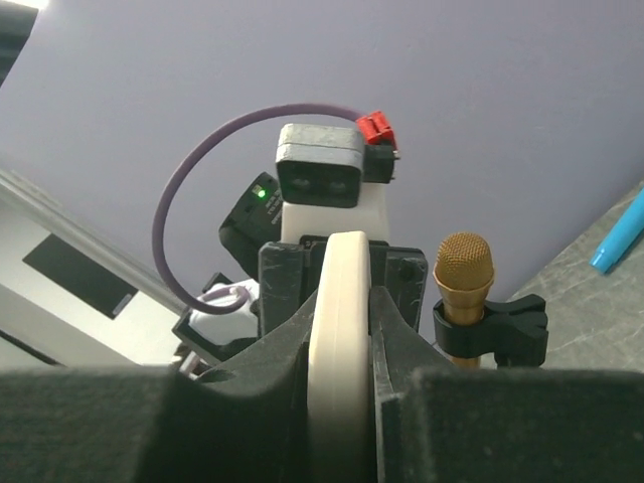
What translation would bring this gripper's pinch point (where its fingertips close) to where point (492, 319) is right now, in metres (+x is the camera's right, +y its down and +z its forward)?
(0.136, 0.049, 0.213)

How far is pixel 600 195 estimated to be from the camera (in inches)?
27.62

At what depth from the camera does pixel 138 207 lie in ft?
2.636

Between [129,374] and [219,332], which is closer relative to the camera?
[129,374]

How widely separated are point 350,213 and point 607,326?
1.555 feet

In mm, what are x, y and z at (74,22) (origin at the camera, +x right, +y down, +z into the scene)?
(-370, -331, 696)

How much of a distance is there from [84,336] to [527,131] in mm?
3292

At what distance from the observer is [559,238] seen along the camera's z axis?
2.423 feet

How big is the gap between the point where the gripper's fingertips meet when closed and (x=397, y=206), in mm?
621

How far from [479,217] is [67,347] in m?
3.305

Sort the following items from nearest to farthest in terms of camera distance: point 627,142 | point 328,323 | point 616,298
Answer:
point 328,323 → point 616,298 → point 627,142

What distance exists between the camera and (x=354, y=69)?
67.5 cm

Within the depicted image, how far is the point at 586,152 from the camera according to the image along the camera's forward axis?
26.74 inches

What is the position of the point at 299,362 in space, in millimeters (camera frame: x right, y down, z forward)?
(-4, 23, 85)

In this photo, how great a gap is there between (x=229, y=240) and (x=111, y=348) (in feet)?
10.777

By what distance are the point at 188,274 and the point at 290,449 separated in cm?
80.1

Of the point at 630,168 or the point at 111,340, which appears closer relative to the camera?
the point at 630,168

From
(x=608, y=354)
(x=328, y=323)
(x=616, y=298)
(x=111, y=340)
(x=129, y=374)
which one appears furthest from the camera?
(x=111, y=340)

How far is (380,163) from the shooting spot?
0.214 metres

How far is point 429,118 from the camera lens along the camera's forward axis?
689 mm

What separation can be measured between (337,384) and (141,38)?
0.746 m

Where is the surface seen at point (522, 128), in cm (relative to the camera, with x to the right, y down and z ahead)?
(32.7, -18.5, 67.7)

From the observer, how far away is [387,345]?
0.090 m

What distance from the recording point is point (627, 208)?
0.585 meters

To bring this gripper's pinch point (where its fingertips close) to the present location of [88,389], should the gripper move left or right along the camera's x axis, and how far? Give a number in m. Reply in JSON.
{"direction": "left", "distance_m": 0.029}

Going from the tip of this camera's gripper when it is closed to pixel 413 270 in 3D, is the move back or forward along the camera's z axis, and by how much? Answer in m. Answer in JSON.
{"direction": "forward", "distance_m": 0.069}

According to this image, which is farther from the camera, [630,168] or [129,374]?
[630,168]
